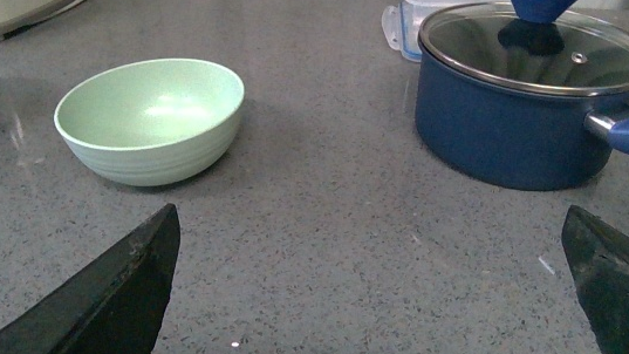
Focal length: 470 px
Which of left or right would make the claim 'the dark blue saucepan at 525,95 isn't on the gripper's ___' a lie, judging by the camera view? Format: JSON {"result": "right"}
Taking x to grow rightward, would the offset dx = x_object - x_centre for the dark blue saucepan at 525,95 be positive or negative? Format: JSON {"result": "positive"}
